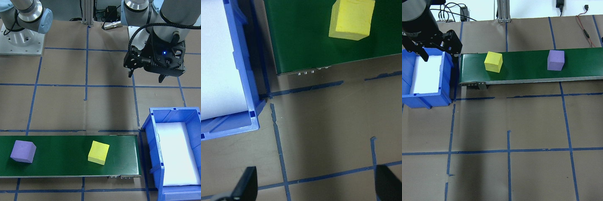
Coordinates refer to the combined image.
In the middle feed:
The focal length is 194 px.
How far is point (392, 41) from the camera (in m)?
0.391
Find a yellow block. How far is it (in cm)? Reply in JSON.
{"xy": [351, 19], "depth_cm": 32.8}
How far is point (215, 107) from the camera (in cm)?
43.5
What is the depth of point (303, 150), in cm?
49.8
